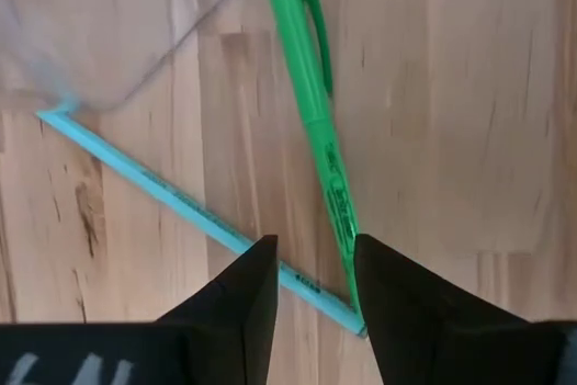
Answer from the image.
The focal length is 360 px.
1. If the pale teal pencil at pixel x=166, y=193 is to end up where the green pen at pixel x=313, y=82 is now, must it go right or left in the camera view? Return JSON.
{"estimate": "right"}
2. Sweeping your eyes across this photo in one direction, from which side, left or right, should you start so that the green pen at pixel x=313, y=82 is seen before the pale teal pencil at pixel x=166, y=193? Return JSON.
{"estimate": "right"}
